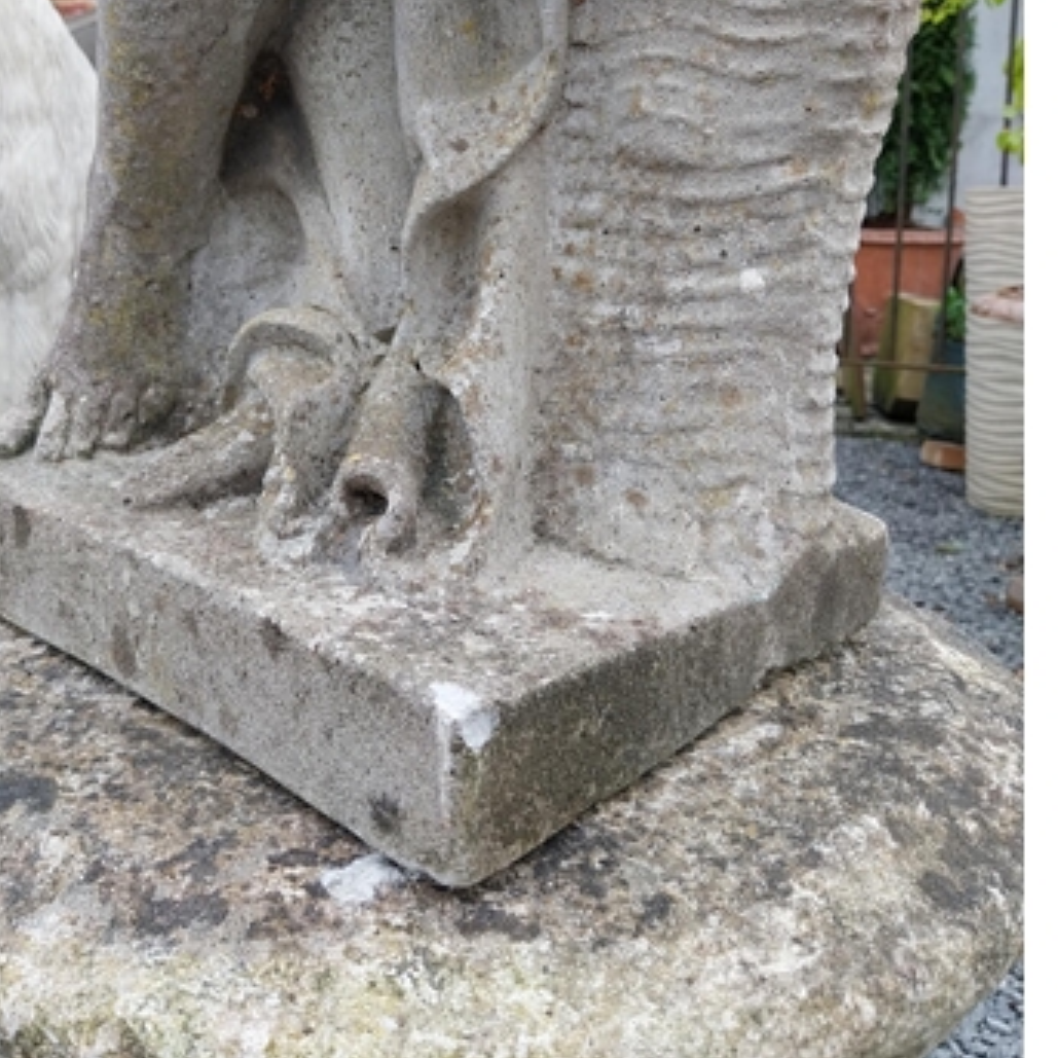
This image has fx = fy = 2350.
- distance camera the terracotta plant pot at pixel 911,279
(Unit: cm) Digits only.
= 368.4
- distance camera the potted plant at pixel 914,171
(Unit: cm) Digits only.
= 382.6
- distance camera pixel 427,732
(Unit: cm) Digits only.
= 126.8
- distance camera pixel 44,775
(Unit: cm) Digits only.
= 137.8
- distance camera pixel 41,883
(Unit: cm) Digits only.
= 130.4
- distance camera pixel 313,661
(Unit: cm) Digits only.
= 131.7
